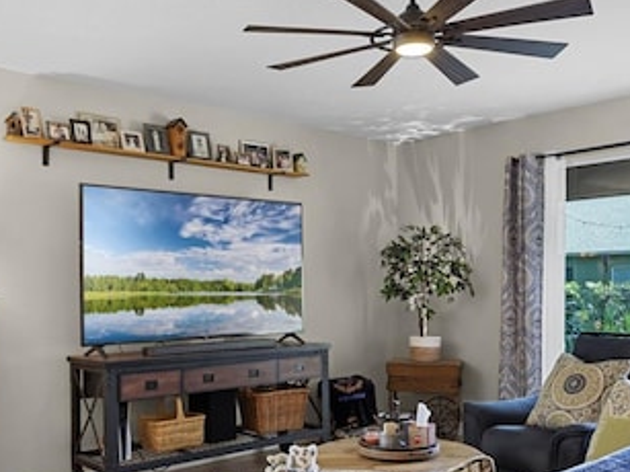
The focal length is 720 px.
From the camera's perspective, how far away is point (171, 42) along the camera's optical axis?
4.08 metres

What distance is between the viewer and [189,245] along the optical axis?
5114 millimetres

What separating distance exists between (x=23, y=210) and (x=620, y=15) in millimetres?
3566

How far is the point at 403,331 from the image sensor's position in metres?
6.52

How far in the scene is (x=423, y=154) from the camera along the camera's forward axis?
253 inches

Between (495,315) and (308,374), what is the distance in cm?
164

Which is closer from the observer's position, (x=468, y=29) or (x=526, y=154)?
(x=468, y=29)

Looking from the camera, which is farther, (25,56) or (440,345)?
(440,345)

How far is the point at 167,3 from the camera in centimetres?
356

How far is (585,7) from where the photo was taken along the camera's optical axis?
8.61 ft

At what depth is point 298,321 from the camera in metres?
5.74

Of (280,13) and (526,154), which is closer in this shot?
(280,13)

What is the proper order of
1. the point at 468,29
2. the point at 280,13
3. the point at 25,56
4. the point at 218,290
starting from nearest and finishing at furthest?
the point at 468,29 → the point at 280,13 → the point at 25,56 → the point at 218,290

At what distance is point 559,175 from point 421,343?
5.61ft

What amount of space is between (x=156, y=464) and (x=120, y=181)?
1903 millimetres

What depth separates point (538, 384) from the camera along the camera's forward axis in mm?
5318

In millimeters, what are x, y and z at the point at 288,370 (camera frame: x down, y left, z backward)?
(966, 190, -5100)

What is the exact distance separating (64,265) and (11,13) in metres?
1.66

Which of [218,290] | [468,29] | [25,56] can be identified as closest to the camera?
[468,29]

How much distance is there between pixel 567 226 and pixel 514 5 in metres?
2.40

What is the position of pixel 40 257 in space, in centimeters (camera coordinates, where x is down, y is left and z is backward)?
(15, 174, -463)

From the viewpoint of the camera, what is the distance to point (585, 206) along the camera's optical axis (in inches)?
213

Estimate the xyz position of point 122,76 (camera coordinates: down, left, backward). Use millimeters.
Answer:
(-982, 1208, -4713)
